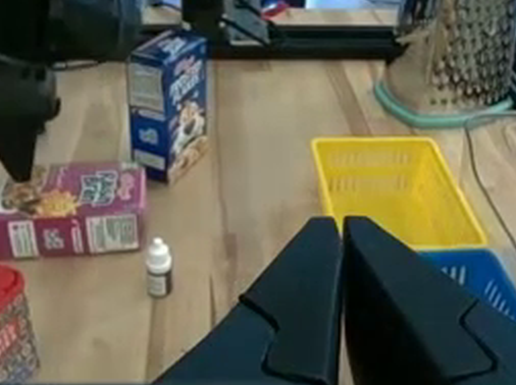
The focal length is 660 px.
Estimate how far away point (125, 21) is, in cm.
46.0
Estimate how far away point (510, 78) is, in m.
0.762
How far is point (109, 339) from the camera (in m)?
0.458
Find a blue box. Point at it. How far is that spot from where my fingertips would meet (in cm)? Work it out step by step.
Where the fingertips would meet: pixel (352, 256), depth ≈ 10.9 cm
Blue box: pixel (168, 62), depth ≈ 56.0 cm
Ahead = object depth - fingertip depth = 56.0 - 10.9 = 45.1 cm
Right of the fingertips ≈ -11.2 cm
Down from the fingertips ≈ -8.8 cm
Straight-line distance = √(ahead² + right² + down²) = √(45.1² + (-11.2)² + (-8.8)²) = 47.3 cm
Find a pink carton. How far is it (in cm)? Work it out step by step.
Position in the image: (64, 214)
Edge pixels: (60, 166), (65, 256)
Span in the image = √((65 - 60)² + (256 - 166)²) = 90 px
Actual span ≈ 7.6 cm
Depth = focal length · actual span / span in the image = 660 · 7.6 / 90 = 55.7 cm
